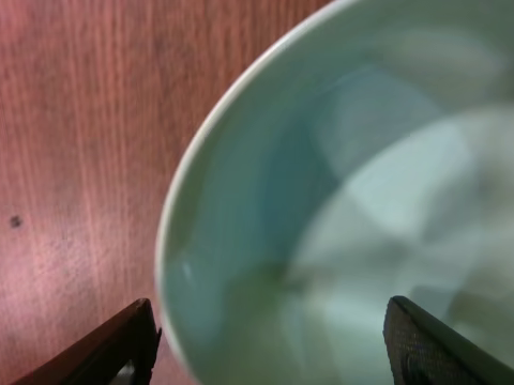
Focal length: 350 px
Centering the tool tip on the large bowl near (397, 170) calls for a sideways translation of 3.7 cm to the right.
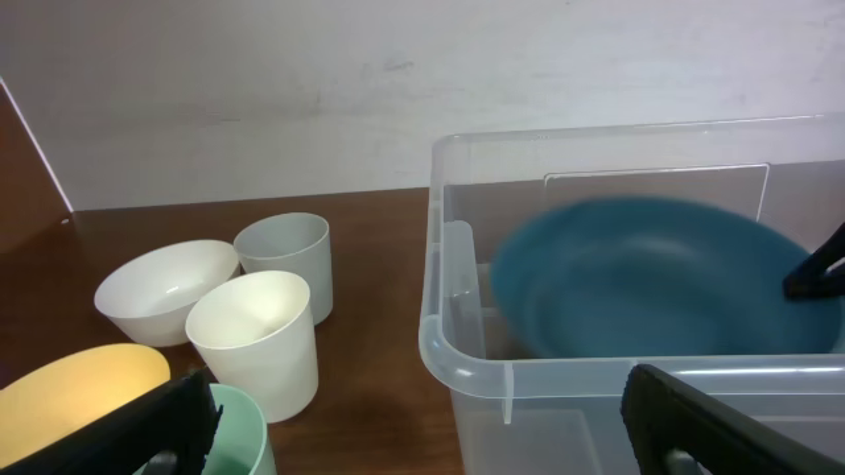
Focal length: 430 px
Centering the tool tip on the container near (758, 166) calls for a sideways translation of 28.4 cm to the right.
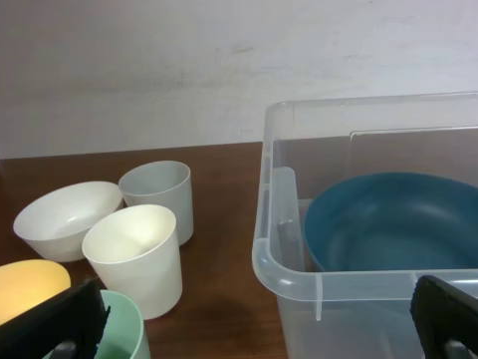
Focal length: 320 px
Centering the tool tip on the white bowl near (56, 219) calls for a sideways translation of 26.1 cm to the left.
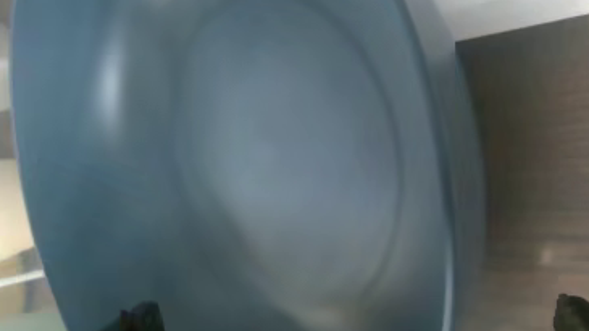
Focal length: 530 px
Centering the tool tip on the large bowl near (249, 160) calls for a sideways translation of 3.7 cm to the left.
